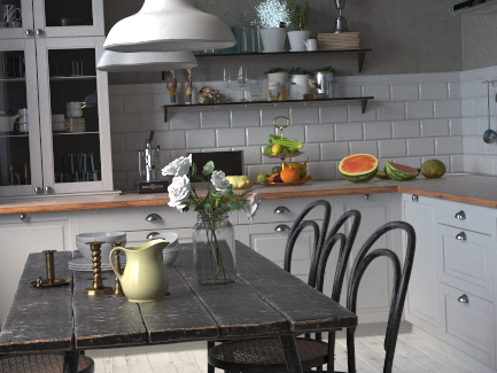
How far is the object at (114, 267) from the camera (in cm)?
306.4
